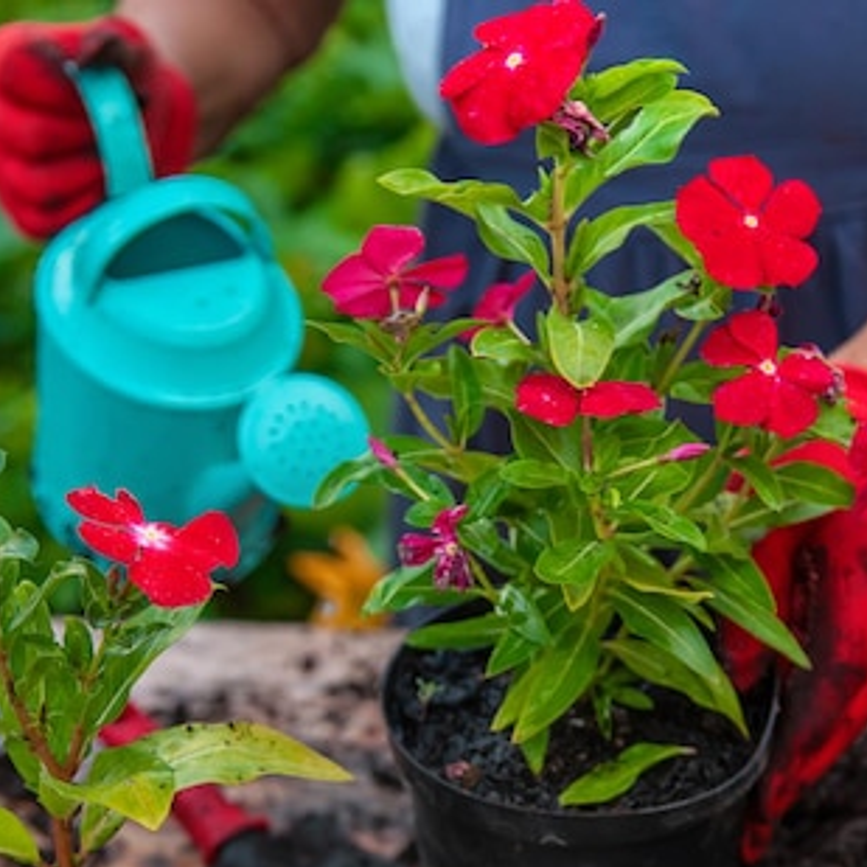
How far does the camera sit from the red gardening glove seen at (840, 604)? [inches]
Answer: Its depth is about 41.0 inches.
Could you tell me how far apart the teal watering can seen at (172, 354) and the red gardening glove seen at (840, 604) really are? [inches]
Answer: Estimated: 11.5 inches.
